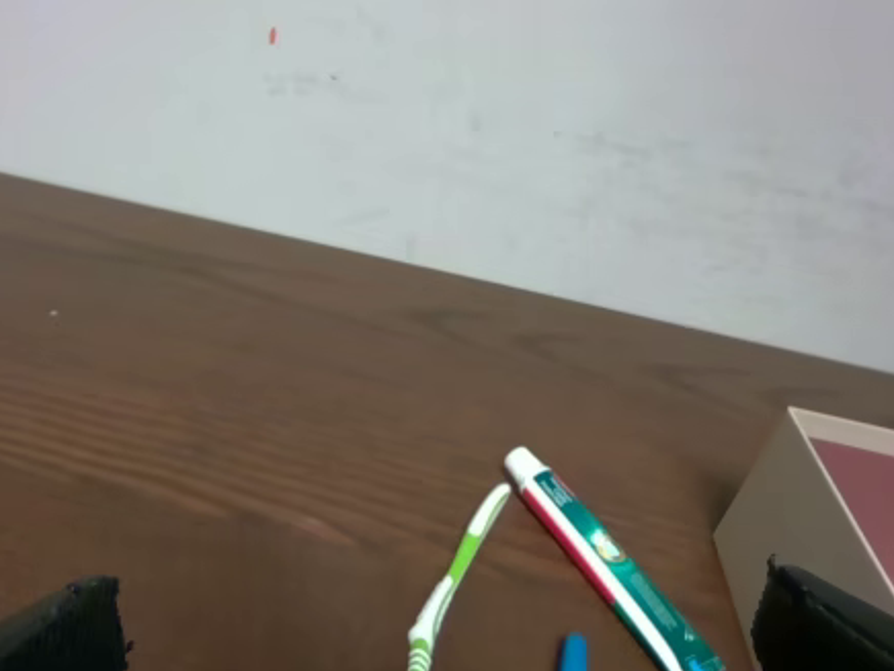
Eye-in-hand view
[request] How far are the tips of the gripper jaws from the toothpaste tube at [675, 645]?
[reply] Approximately 24.3 cm.
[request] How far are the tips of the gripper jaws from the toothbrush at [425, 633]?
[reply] Approximately 19.7 cm.
